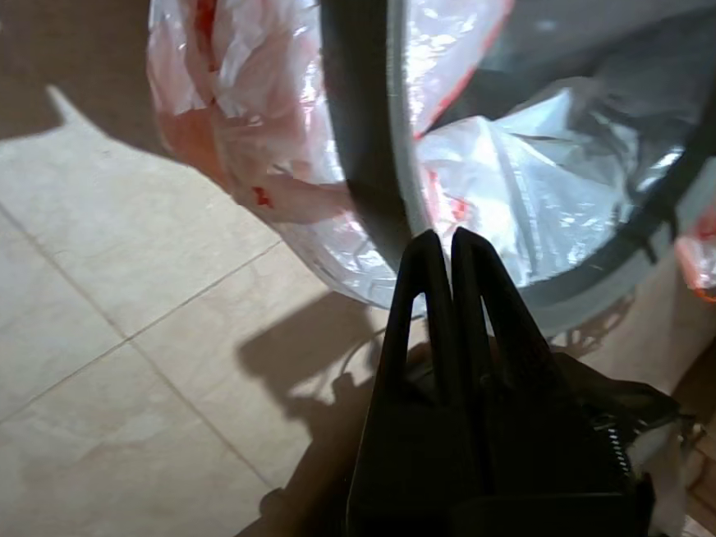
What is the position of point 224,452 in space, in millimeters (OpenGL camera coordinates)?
(-144, -200, -591)

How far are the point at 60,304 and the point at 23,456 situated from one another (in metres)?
0.148

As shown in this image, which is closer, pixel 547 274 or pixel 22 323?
pixel 547 274

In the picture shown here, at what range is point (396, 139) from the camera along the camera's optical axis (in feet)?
0.447

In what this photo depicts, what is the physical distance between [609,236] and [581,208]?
0.079 ft

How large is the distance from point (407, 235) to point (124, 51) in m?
0.318

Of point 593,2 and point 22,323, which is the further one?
point 22,323

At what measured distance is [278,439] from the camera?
2.054ft

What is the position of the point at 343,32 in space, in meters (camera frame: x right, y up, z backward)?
(-0.003, 0.058, -0.132)

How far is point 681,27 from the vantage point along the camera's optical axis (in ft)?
0.815

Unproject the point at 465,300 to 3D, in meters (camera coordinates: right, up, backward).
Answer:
(0.023, -0.007, -0.110)

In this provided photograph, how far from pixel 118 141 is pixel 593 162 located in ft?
1.074

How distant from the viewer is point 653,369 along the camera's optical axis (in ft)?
3.550

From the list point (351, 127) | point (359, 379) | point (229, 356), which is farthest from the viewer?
point (359, 379)

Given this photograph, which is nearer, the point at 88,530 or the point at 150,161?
the point at 150,161

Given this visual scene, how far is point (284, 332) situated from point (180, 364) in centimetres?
10.5

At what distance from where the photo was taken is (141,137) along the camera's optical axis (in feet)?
1.343

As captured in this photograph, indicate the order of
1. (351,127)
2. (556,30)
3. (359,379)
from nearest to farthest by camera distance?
(351,127)
(556,30)
(359,379)

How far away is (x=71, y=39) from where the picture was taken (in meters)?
0.361

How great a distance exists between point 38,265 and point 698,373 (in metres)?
1.288

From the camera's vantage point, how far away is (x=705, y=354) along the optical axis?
1180 mm

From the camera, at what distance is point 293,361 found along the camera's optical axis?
58.4cm

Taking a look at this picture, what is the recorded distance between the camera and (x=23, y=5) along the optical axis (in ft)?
1.120
